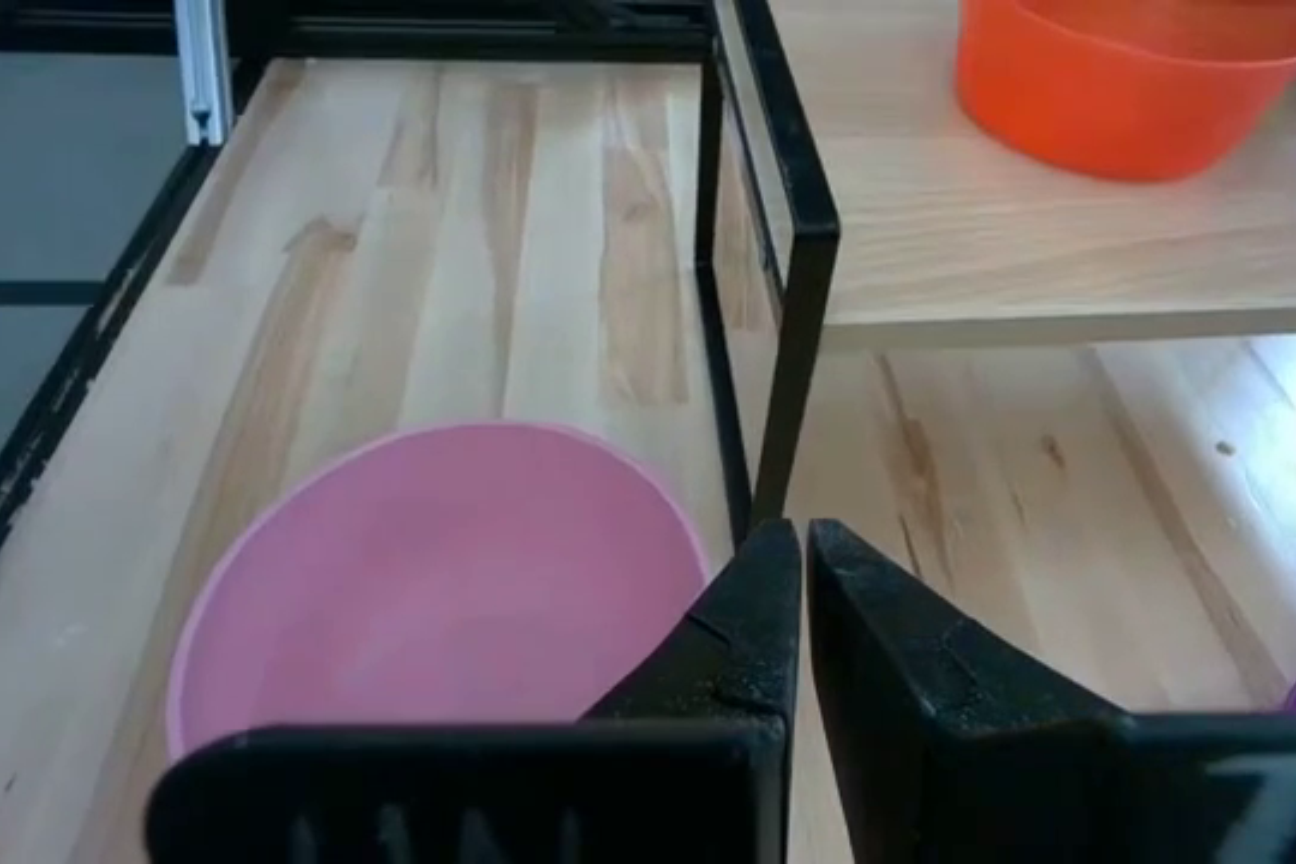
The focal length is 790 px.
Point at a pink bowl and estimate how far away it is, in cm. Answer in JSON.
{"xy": [435, 577], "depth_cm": 29.0}
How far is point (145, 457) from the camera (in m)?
0.339
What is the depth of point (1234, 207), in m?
0.255
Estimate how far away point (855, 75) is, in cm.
29.4
